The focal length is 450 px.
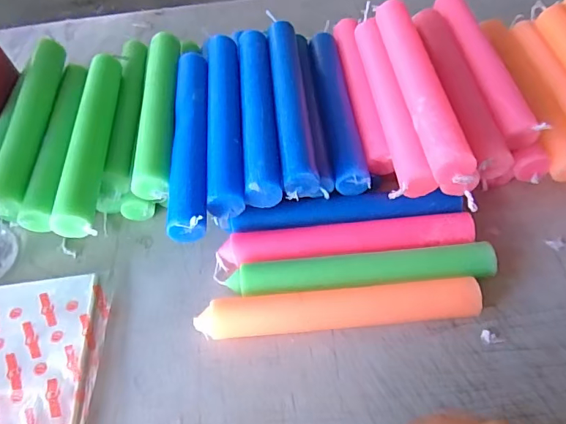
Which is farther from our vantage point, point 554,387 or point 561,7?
point 561,7

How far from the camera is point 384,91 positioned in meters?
0.384

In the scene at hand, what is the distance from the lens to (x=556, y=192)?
0.387 meters

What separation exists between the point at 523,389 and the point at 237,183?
0.244 metres

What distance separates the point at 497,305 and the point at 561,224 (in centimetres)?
9.6

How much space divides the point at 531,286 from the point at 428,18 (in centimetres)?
26.9

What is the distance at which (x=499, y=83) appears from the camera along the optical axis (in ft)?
1.219

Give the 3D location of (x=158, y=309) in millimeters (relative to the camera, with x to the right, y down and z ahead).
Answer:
(-99, 78, 362)

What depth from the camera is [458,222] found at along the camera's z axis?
1.152 ft

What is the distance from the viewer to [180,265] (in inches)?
15.16

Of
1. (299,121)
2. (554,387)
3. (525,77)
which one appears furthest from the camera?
(525,77)

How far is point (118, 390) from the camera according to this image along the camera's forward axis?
322 millimetres

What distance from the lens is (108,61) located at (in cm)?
43.1

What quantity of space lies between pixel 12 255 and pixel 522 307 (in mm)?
419

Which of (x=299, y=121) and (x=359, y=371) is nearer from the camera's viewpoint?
(x=359, y=371)

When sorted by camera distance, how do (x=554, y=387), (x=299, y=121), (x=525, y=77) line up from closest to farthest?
(x=554, y=387)
(x=299, y=121)
(x=525, y=77)

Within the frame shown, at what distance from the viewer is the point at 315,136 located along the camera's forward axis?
1.295 ft

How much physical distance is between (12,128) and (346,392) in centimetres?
35.9

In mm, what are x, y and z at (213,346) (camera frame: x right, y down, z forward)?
(-52, 100, 337)

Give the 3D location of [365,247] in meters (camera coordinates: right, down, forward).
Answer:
(0.065, 0.028, 0.358)

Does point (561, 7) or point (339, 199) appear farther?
point (561, 7)

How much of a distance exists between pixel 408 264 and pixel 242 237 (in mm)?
130

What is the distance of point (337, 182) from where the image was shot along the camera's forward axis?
1.203ft
